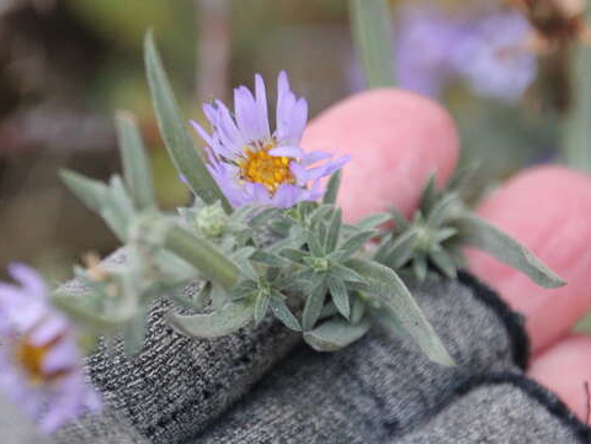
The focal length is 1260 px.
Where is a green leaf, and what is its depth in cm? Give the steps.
Location: (177, 131)
Edges: (147, 33), (227, 211)
Size in pixels = √((227 − 147)² + (211 − 33)²) = 195 px
Real size ≈ 2.2 cm
Distance = focal length × real size ÷ size in pixels = 1260 × 2.2 ÷ 195 = 14.2 cm
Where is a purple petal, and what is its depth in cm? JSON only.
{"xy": [261, 107], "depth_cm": 14.0}
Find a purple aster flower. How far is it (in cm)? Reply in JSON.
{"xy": [28, 349], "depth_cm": 12.1}
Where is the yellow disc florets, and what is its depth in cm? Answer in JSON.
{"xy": [265, 168], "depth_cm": 14.3}
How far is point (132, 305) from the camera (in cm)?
11.9
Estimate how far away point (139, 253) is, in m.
0.121
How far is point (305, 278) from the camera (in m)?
0.143
